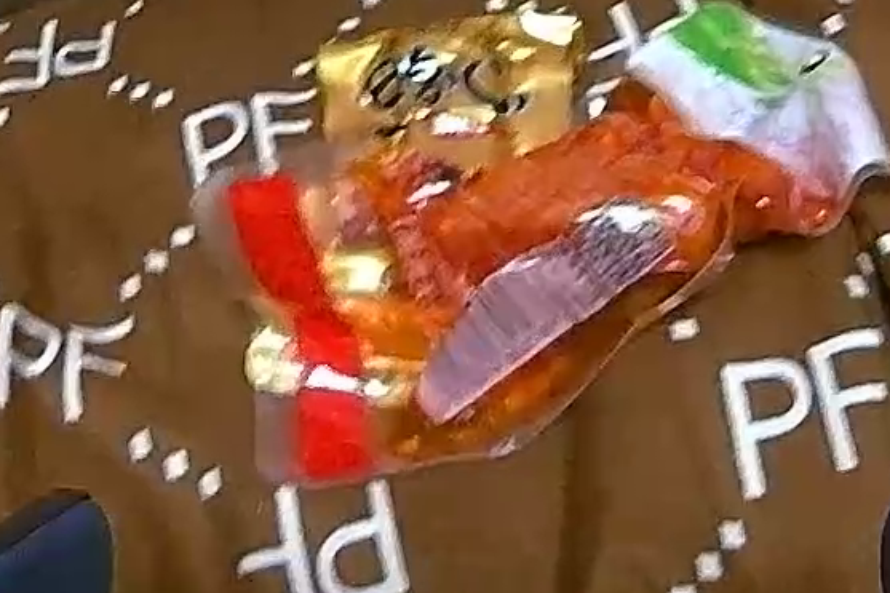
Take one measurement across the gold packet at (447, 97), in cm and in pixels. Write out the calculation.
Actual span ≈ 5.8 cm
Endpoints: (322, 119), (576, 75)
Span in pixels = √((576 − 322)² + (119 − 75)²) = 258 px
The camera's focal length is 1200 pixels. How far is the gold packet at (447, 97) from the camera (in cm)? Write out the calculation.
Distance = focal length × actual span ÷ span in pixels = 1200 × 5.8 ÷ 258 = 27.0 cm
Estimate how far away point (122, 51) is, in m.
0.304
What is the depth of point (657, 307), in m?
0.213
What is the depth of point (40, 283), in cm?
25.0
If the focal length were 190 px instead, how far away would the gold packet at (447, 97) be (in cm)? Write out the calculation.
Distance = focal length × actual span ÷ span in pixels = 190 × 5.8 ÷ 258 = 4.3 cm
